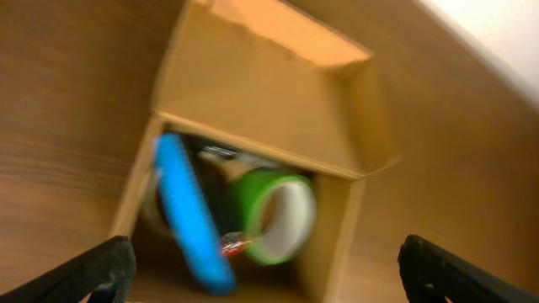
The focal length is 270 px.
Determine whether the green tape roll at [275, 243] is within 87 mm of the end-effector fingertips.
No
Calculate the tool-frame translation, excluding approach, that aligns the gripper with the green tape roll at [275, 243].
6 mm to the right, 149 mm down
